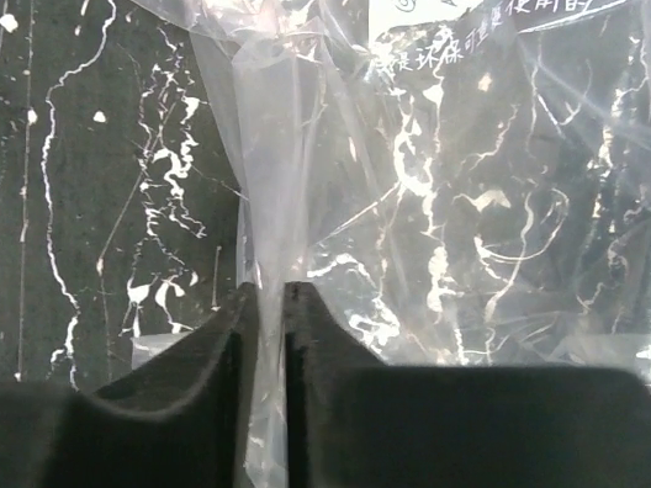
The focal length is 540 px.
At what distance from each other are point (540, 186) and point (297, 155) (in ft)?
0.338

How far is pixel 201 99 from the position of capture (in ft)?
0.683

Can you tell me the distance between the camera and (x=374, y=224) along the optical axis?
8.87 inches

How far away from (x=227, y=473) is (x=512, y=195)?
0.183 m

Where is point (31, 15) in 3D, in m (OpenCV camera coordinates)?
(-0.113, -0.088, 0.196)

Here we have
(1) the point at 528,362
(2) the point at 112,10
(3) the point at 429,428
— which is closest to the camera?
(3) the point at 429,428

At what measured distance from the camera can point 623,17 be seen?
8.48 inches

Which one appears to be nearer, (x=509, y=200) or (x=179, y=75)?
(x=179, y=75)

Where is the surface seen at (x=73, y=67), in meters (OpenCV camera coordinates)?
(-0.099, -0.069, 0.202)

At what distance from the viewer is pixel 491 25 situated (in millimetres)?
211

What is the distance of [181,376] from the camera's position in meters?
0.080

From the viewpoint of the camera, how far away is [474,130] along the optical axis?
0.221 m

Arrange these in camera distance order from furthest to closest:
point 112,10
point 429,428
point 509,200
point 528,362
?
point 528,362
point 509,200
point 112,10
point 429,428

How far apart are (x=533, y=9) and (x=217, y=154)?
0.137 metres

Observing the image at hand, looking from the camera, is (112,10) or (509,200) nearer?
(112,10)

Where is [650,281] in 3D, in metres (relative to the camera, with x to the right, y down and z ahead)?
(0.139, 0.016, 0.236)

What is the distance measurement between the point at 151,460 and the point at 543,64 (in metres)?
0.219

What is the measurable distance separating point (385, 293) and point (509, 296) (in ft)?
0.180

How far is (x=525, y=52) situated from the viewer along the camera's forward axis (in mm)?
216

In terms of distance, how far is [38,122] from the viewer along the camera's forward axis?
205mm

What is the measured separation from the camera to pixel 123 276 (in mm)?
220

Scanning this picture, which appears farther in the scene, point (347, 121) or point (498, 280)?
point (498, 280)

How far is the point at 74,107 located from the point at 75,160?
21mm
